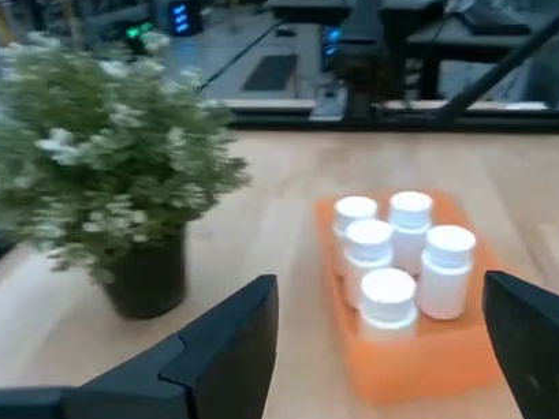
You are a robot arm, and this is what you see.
The distance between the lens and the spot at pixel (547, 381) is 0.073 meters.
The distance from the camera to the spot at pixel (487, 12) is 1.144 meters.
The depth at the spot at pixel (149, 202) is 0.291 meters.
Looking through the camera, the spot at pixel (175, 202) is about 0.296 meters away.
The spot at pixel (349, 0) is more remote from the camera than the spot at pixel (414, 262) by 0.771 meters.
